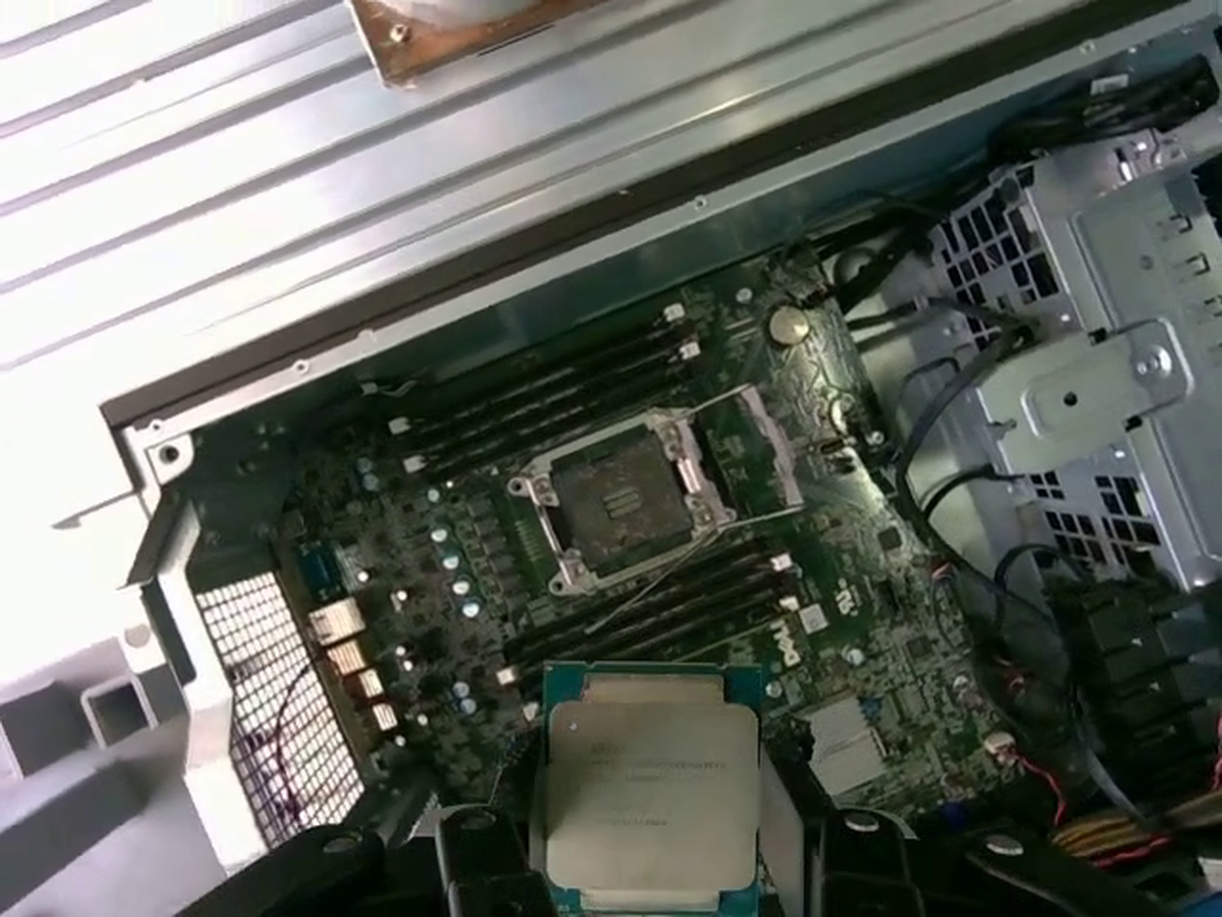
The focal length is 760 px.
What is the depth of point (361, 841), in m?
0.101
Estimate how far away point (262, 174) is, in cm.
40.7
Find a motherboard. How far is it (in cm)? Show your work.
Pixel: (655, 482)
Opposite edges: (339, 696), (895, 517)
Size in pixels = sqrt((895 - 339)^2 + (696 - 517)^2) = 584 px
Real size: about 29.6 cm
Distance from the camera = focal length * real size / size in pixels = 760 * 29.6 / 584 = 38.5 cm
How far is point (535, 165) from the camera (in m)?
0.410
